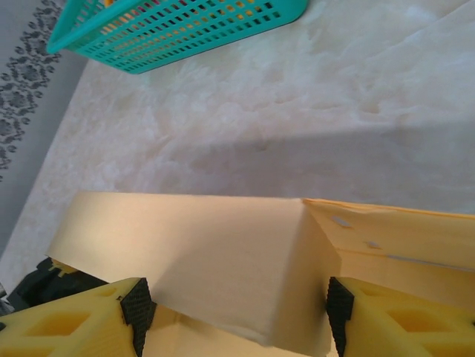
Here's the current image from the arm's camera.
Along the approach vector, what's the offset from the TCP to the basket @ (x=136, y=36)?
28.6 centimeters or so.
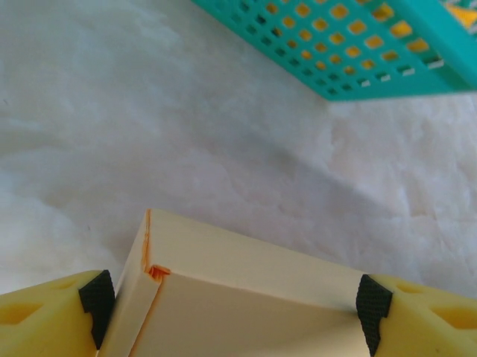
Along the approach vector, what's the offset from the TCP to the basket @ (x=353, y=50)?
8.7 centimeters or so.
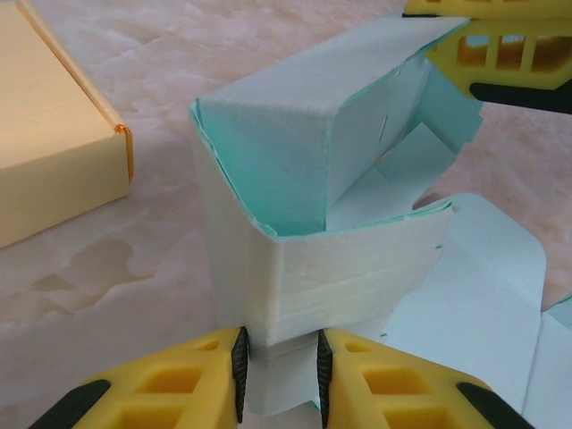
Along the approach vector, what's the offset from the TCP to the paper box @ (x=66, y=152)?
6.1 centimeters or so.
